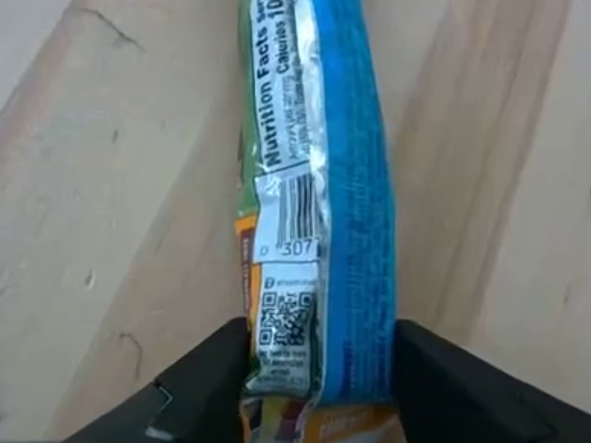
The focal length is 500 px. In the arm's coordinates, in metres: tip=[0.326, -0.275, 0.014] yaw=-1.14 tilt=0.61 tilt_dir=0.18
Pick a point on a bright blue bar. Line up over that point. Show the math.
Bright blue bar: at (318, 203)
Going straight down, the gripper lands at: (321, 339)
Error right in the picture ~ -0.006 m
Error up in the picture ~ 0.024 m
Picture right, in the arm's axes = (cos(yaw), sin(yaw)) = (cos(-1.14), sin(-1.14)) = (0.418, -0.909)
Picture up, in the arm's axes = (-sin(yaw), cos(yaw)) = (0.909, 0.418)
Move = error right * picture right + error up * picture up = -0.006 * (0.418, -0.909) + 0.024 * (0.909, 0.418) = (0.019, 0.015) m
New position = tip + move = (0.326, -0.275) + (0.019, 0.015) = (0.345, -0.260) m
Length of the move = sqrt(0.019**2 + 0.015**2) = 0.024 m
Already lined up (within 0.02 m)? 0.024 >= 0.02, so no
